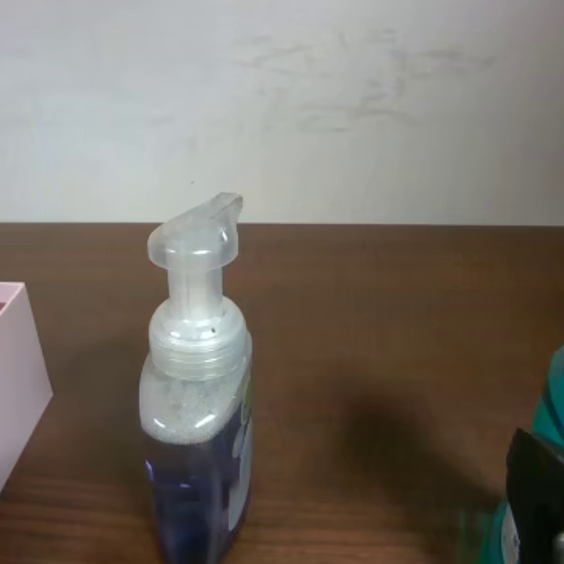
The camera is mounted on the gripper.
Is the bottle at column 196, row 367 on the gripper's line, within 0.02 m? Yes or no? No.
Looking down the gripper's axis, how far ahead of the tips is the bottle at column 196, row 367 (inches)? 3.7 in.
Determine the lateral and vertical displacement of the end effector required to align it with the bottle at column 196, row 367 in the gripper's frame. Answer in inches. Left 0.5 in, down 1.7 in.
